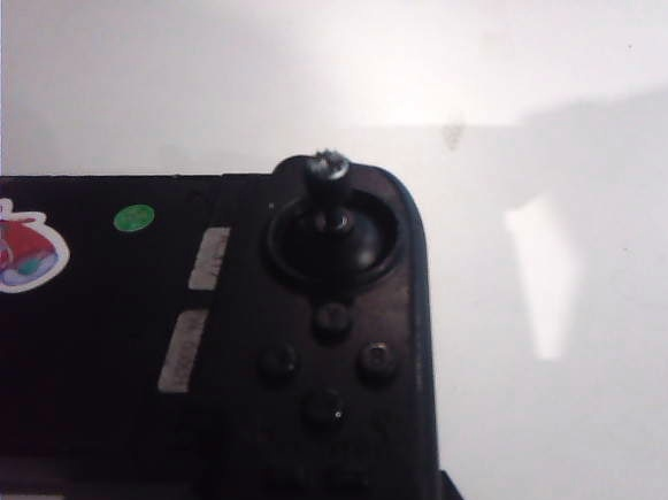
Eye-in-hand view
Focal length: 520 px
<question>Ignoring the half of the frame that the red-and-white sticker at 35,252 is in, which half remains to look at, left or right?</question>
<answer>right</answer>
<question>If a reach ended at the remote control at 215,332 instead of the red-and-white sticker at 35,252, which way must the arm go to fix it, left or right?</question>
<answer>left</answer>
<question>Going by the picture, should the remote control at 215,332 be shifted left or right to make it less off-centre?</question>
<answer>right</answer>
